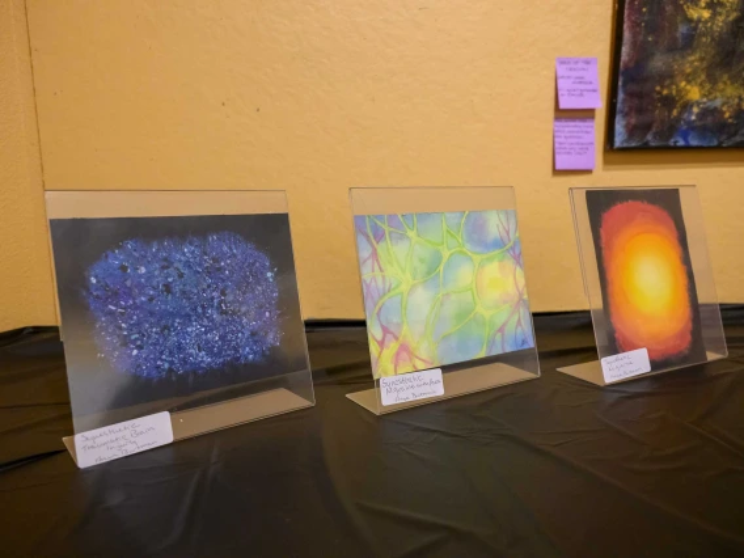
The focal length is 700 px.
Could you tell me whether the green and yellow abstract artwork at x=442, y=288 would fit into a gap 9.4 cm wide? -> no
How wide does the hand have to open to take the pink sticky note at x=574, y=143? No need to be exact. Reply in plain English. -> It's about 8 cm across.
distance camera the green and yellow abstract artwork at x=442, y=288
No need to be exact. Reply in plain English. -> Maybe 82 cm.
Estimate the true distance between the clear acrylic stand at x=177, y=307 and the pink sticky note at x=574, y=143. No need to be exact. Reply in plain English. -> Approximately 65 cm.
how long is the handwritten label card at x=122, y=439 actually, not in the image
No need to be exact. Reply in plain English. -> Around 9 cm, longest side.
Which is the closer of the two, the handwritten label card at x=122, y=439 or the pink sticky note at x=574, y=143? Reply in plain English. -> The handwritten label card, it seems.
